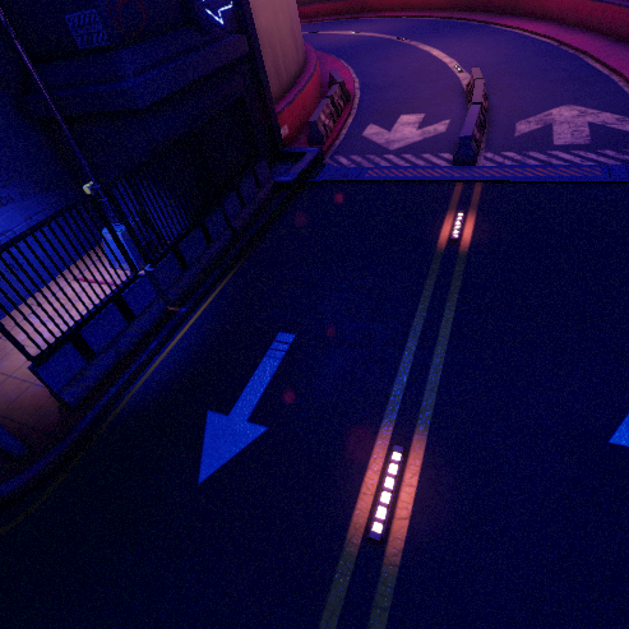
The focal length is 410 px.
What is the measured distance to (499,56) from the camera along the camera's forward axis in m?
18.6

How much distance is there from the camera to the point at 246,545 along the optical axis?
17.3 feet

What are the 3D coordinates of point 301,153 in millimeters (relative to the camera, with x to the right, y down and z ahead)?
(-422, -5431, 13323)

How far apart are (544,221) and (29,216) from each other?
12.0 meters

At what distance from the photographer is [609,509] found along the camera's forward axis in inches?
188

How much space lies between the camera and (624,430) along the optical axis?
534 cm

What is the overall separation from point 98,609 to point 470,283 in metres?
7.36

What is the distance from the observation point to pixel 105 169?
32.7 feet

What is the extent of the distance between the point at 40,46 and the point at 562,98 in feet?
50.8

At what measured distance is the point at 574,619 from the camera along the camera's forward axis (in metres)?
4.19

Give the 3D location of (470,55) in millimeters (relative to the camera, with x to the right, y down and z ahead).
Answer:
(7930, -13213, 19723)

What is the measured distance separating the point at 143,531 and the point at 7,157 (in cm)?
878

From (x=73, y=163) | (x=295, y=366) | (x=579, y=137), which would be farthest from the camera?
(x=579, y=137)

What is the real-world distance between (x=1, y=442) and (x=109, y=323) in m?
2.32

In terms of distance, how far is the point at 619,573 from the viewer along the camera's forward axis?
436 centimetres

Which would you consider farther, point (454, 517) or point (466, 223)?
point (466, 223)

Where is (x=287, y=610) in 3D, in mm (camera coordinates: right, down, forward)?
(-288, 3194, 4714)

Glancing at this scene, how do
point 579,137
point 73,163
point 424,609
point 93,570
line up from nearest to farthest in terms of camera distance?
1. point 424,609
2. point 93,570
3. point 73,163
4. point 579,137

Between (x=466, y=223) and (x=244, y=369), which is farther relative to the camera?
(x=466, y=223)

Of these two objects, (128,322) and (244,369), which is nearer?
(244,369)

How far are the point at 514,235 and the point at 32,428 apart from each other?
9.84 m

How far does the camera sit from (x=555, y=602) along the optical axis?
4304 mm

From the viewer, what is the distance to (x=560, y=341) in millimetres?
6481
